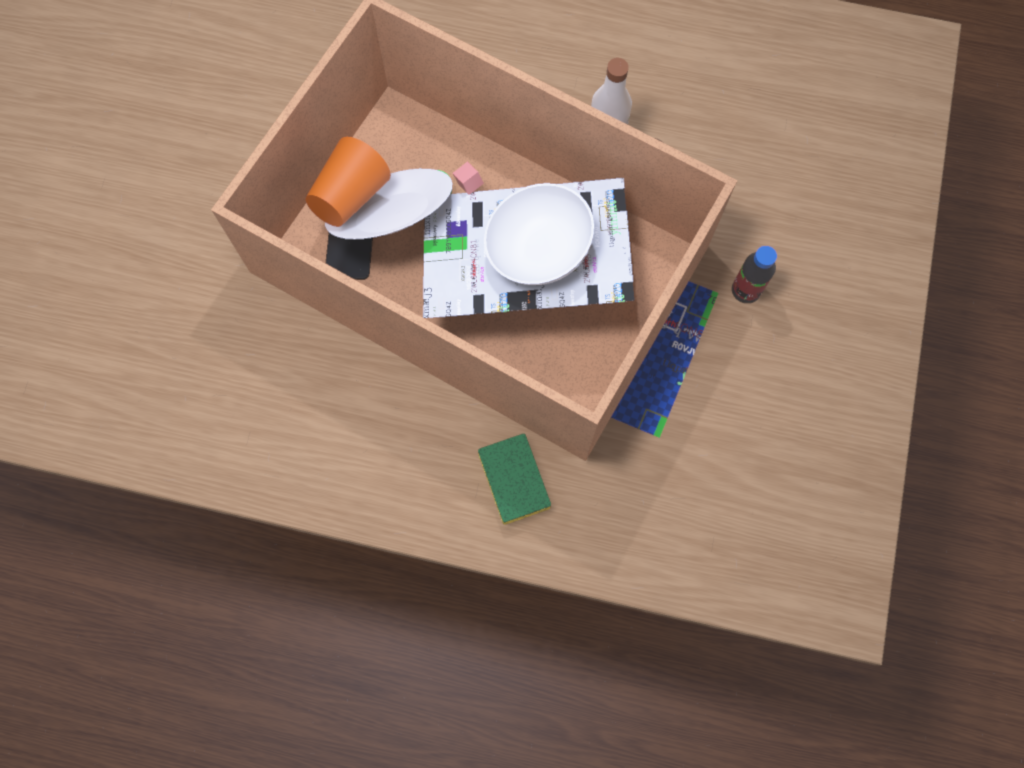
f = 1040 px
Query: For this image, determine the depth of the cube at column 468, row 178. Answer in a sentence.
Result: The estimated depth of the cube at column 468, row 178 from the camera is 1.53 m.
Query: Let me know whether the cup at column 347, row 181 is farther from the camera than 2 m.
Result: No.
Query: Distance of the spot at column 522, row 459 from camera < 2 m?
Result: Yes.
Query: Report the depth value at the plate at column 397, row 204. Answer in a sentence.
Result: The distance between the camera and the plate at column 397, row 204 comes out to 1.56 m.
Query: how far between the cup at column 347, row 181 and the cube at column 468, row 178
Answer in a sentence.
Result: The distance separating the cup at column 347, row 181 and the cube at column 468, row 178 is roughly 0.18 m.
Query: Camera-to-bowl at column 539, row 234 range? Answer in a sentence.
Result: The bowl at column 539, row 234 appears at a camera distance of 1.50 m.
